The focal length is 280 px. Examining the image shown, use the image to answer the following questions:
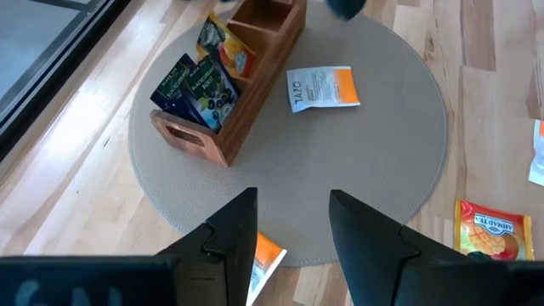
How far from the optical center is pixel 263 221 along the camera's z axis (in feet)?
0.904

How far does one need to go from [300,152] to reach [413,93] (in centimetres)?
16.1

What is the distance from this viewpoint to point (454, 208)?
0.887 ft

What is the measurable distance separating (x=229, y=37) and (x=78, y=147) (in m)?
0.223

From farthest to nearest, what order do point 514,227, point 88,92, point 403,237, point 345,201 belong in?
1. point 88,92
2. point 514,227
3. point 345,201
4. point 403,237

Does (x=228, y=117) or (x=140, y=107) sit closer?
(x=228, y=117)

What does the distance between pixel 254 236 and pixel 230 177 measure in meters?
0.208

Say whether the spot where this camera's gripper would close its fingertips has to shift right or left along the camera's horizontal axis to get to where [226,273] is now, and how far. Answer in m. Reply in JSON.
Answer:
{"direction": "left", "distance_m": 0.020}

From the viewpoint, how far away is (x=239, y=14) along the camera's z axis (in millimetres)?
351

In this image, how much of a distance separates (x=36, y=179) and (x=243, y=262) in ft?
1.151

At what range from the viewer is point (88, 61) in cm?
39.0

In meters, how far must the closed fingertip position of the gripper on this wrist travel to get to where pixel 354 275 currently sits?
0.035

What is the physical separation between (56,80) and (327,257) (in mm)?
406

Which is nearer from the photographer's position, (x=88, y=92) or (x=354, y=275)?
(x=354, y=275)

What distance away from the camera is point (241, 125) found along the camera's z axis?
29.7 centimetres

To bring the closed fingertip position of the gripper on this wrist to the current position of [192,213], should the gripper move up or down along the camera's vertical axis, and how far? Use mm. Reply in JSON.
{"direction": "down", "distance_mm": 41}

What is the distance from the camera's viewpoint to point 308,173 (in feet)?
0.968

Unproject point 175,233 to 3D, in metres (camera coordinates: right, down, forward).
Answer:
(-0.099, 0.078, 0.275)

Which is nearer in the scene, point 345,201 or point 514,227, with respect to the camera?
point 345,201

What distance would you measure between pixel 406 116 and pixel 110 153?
0.348 metres

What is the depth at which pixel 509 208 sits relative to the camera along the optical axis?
26.8 centimetres

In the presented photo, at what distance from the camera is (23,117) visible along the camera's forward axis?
335 mm

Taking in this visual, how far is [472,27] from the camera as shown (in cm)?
37.8

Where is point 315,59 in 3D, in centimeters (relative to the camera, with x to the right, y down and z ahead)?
(5.6, -12.7, 36.5)

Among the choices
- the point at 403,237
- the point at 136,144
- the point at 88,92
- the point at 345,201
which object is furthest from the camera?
the point at 88,92

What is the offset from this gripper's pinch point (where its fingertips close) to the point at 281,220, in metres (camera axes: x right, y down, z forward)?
(-0.002, 0.046, 0.165)

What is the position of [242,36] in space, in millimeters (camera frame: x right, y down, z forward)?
(-39, -150, 348)
